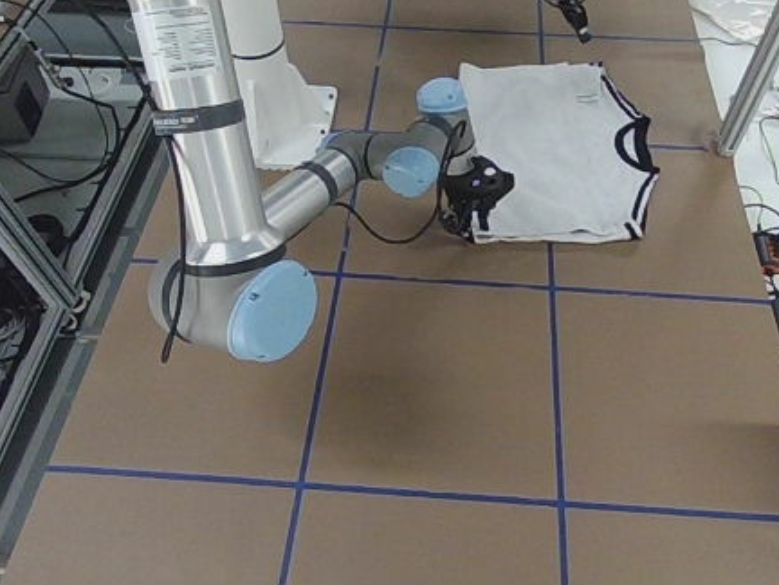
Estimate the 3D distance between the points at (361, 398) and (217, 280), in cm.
45.8
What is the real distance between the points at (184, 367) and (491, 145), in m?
0.78
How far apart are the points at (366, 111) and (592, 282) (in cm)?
66.0
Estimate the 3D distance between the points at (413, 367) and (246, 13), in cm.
70.1
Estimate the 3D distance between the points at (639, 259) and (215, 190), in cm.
86.3
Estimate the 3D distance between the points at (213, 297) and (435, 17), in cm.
128.8
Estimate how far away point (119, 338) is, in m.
1.17
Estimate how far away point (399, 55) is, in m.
1.65
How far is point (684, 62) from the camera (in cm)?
162.9
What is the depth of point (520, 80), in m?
1.56
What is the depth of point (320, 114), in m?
1.46
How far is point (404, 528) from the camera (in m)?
0.98
